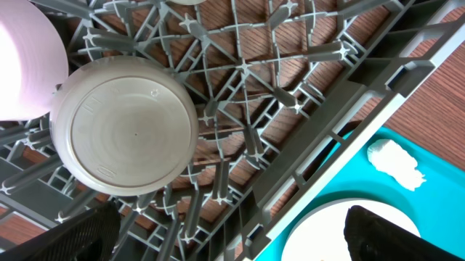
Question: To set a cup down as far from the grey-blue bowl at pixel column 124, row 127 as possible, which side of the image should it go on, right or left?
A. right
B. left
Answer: A. right

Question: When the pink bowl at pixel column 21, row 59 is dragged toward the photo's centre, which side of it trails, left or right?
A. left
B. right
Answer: A. left

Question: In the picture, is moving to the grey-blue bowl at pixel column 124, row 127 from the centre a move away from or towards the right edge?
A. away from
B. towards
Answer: A. away from

